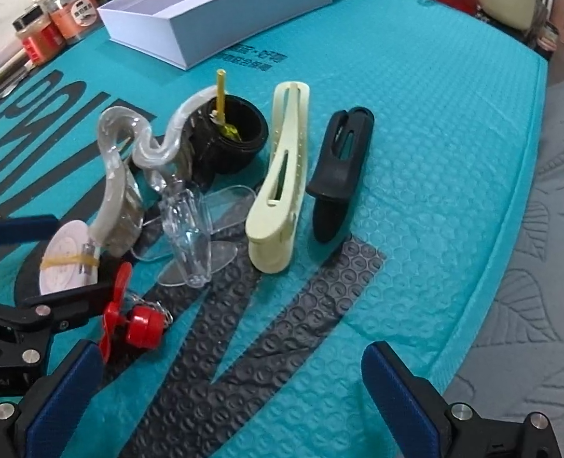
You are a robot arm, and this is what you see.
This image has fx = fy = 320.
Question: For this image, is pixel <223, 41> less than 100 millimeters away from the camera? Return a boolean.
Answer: false

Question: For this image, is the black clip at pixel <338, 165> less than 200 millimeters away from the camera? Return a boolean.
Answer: true

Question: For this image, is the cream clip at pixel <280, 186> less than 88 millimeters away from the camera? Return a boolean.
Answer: false

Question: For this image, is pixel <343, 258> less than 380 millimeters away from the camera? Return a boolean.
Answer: true

